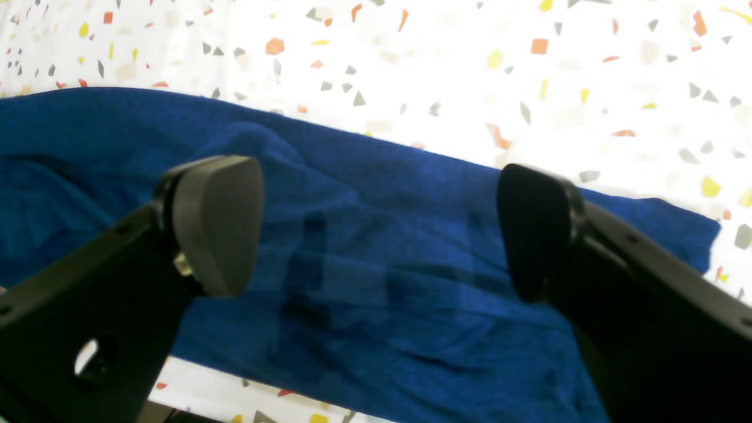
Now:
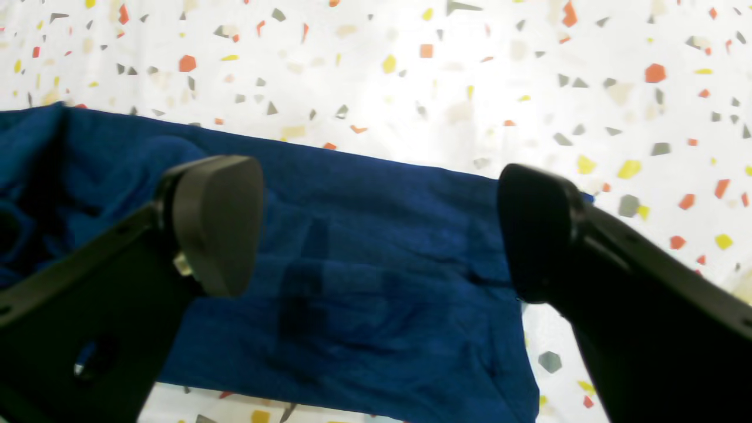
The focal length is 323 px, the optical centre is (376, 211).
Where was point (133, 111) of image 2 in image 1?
[215, 94]
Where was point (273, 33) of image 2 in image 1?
[369, 18]
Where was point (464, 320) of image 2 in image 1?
[552, 346]
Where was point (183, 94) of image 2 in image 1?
[267, 78]
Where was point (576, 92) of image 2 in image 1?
[706, 105]
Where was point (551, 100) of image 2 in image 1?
[680, 110]
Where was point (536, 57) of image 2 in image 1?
[667, 61]
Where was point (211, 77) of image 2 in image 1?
[298, 61]
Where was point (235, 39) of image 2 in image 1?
[327, 22]
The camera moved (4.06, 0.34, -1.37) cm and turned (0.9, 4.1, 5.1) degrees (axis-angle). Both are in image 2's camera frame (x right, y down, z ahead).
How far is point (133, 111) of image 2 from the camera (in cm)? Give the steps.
In image 1: (215, 94)
Lens distortion: small
With the camera's turn undone = (215, 94) rotated by (-0.9, -4.1, -5.1) degrees = (176, 111)
Parallax in x = 176 - 133 = 43 px
Pixels from centre = 176 - 376 = -200 px
Depth = (focal length * move right - pixels from centre * move ahead) / parallax = (323 * 4.06 - (-200) * (-1.37)) / 43 = (1311.38 - 274) / 43 = 1037.38 / 43 = 24.1 cm
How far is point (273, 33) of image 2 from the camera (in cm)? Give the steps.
In image 1: (369, 18)
Lens distortion: small
With the camera's turn undone = (369, 18) rotated by (-0.9, -4.1, -5.1) degrees = (329, 26)
Parallax in x = 329 - 273 = 56 px
Pixels from centre = 329 - 376 = -47 px
Depth = (focal length * move right - pixels from centre * move ahead) / parallax = (323 * 4.06 - (-47) * (-1.37)) / 56 = (1311.38 - 64.39) / 56 = 1246.99 / 56 = 22.3 cm
